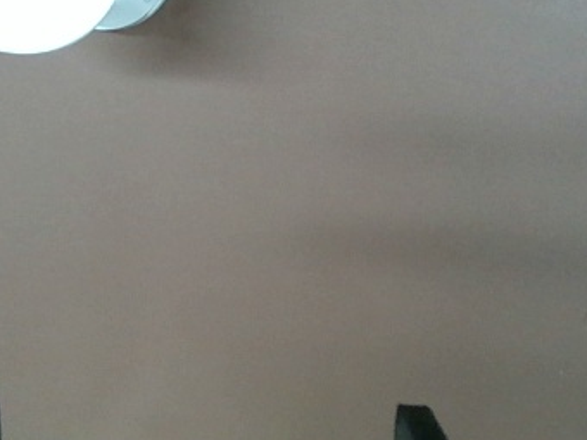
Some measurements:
depth of the surface at 358,380 - 700 mm.
the surface at 137,169 depth value - 624 mm.
measured depth of the surface at 351,328 - 683 mm.
measured depth of the surface at 244,102 - 611 mm.
